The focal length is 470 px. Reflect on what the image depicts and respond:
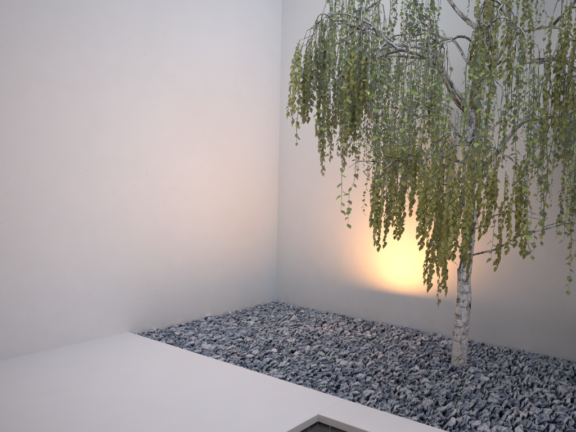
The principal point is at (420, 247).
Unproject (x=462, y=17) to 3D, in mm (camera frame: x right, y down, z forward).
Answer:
(239, -1484, 3048)

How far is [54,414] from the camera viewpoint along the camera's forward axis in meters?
2.31

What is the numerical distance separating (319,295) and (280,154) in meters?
1.47

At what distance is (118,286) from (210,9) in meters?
2.36

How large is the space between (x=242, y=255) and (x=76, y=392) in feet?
6.78

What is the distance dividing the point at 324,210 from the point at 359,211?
415 millimetres

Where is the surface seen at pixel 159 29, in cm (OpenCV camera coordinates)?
(-202, -166, 360)

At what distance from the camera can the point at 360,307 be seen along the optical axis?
436 centimetres

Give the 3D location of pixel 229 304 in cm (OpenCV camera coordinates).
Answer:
(-178, 53, 442)

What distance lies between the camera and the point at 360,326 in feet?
13.4

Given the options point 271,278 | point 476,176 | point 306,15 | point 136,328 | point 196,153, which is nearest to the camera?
point 476,176

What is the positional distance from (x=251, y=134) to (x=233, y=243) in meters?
1.03

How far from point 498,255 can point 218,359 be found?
2.10m

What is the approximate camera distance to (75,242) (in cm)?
325

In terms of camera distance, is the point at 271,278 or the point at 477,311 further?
the point at 271,278

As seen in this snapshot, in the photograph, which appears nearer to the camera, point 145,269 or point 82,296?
point 82,296

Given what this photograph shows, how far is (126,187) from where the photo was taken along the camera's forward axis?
351cm

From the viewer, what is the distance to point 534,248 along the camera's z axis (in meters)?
3.51

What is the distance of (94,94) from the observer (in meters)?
3.26

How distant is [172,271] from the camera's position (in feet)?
12.8

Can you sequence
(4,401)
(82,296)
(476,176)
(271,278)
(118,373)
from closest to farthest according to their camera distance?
(476,176)
(4,401)
(118,373)
(82,296)
(271,278)

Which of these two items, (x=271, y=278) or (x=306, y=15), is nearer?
(x=306, y=15)
